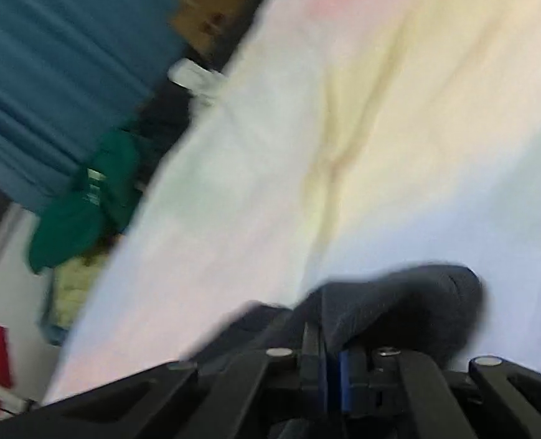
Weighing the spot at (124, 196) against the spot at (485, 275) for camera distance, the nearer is the spot at (485, 275).
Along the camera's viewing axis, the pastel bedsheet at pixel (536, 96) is 8.5 in out.
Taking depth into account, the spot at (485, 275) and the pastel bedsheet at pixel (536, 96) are 4.4 in apart.
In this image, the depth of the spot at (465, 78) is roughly 10.7 in.
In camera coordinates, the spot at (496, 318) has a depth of 6.5 in.
